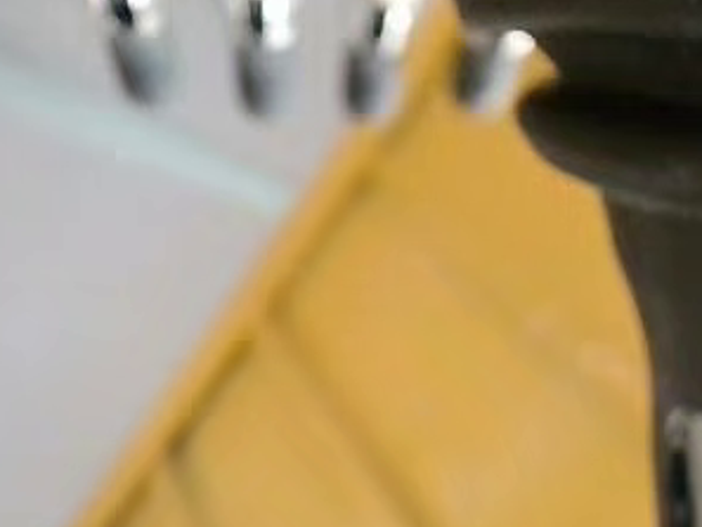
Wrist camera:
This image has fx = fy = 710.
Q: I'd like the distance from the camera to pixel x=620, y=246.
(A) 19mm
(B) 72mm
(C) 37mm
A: (B)
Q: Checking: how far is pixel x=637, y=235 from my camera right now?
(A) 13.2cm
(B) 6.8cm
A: (B)
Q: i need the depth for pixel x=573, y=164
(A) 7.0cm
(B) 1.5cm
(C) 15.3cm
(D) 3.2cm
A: (A)
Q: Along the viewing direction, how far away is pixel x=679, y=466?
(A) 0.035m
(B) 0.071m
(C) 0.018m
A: (B)
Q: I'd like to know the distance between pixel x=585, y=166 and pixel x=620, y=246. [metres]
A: 0.009m
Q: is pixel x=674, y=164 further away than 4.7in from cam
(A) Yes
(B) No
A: (B)
